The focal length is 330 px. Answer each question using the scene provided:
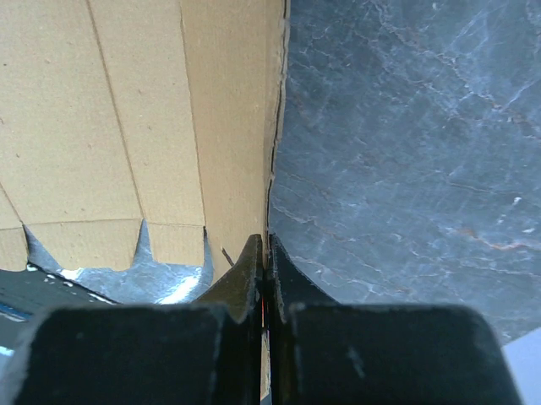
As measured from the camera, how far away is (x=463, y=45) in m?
0.211

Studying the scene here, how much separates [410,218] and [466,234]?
6.6cm

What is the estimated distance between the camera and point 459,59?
21.6 cm

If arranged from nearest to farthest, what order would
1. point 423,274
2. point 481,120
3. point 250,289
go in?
point 250,289 < point 481,120 < point 423,274

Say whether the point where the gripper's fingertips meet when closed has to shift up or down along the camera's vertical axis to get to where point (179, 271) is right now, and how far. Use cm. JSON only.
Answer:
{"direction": "down", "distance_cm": 4.3}

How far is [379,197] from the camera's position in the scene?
273 mm

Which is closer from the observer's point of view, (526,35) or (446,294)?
(526,35)

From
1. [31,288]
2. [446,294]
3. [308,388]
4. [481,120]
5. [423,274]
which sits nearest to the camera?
[308,388]

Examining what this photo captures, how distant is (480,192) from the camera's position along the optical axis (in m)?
0.281

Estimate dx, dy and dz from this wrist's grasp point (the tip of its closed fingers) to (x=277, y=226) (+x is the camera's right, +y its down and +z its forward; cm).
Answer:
(1.0, 0.2, 12.8)

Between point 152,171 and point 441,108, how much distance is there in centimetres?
21.6

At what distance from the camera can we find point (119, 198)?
0.847ft

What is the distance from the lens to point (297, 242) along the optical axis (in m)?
0.291

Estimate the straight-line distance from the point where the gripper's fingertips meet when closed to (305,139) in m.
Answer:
0.112

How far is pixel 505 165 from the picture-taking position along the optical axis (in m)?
0.268

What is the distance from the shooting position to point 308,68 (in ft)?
0.686

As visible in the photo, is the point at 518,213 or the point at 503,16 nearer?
the point at 503,16

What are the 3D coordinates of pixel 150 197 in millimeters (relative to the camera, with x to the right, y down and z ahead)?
(-94, -5, 259)

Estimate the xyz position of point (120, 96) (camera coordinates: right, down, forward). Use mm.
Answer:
(-98, -70, 216)

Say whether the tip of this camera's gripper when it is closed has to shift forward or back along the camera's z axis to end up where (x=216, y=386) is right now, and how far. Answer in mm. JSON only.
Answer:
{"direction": "back", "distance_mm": 114}

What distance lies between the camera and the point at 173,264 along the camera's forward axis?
28.9 cm

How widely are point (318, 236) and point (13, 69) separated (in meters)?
0.243

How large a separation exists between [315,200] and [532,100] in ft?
0.568

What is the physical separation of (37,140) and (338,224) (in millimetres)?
235

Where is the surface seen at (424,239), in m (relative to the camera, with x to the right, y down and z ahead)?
(0.145, 0.034, 0.305)

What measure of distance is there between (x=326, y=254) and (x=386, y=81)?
0.509ft

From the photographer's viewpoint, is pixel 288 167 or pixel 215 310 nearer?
pixel 215 310
